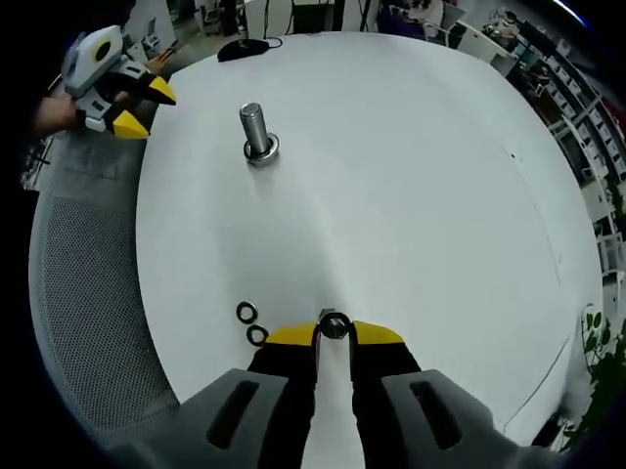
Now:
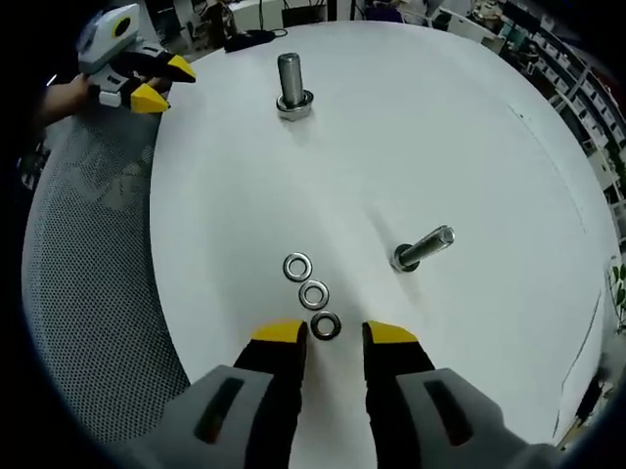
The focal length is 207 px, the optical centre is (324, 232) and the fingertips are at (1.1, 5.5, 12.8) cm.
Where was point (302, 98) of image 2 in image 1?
[267, 147]
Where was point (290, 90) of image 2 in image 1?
[254, 139]
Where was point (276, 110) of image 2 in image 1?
[244, 155]
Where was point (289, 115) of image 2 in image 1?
[254, 162]
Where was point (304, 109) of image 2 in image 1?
[269, 157]
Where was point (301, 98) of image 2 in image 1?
[266, 147]
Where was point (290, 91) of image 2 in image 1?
[255, 140]
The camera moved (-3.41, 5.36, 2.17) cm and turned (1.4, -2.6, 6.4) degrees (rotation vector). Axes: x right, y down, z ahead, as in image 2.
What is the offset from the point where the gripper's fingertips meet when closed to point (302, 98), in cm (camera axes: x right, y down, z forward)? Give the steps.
Same point in image 1: (267, 147)
Lens distortion: too large to triangulate
Estimated depth ≈ 16.4 cm
Right of the camera ≈ -2.1 cm
Down from the camera ≈ -12.7 cm
From the fingertips = (right, down, depth) - fingertips = (-2.1, -12.7, 16.4) - (1.1, 5.5, 12.8) = (-3.2, -18.2, 3.6) cm
Between the fingers? no
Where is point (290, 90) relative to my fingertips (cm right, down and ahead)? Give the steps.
Same point in image 1: (254, 139)
Lens distortion: too large to triangulate
Estimated depth ≈ 15.0 cm
Right of the camera ≈ -3.1 cm
Down from the camera ≈ -12.7 cm
From the fingertips = (right, down, depth) - fingertips = (-3.1, -12.7, 15.0) - (1.1, 5.5, 12.8) = (-4.2, -18.2, 2.2) cm
Between the fingers? no
